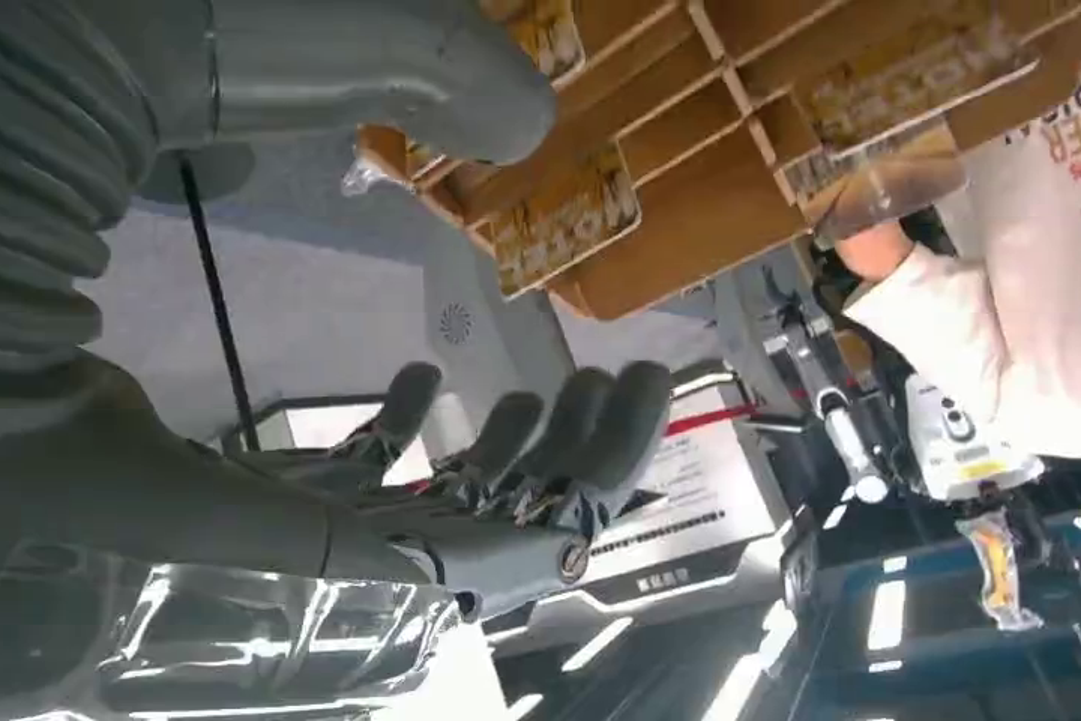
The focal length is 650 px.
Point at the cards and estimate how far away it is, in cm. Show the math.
Position in the image: (557, 229)
Opposite edges: (495, 259), (630, 180)
Size in pixels = sqrt((630 - 495)**2 + (259 - 180)**2) = 156 px
True size ~ 5.4 cm
Distance from the camera = focal length * true size / size in pixels = 650 * 5.4 / 156 = 22.5 cm
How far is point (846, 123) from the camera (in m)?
0.194
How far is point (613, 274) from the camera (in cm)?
29.3
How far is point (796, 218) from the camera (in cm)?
26.1
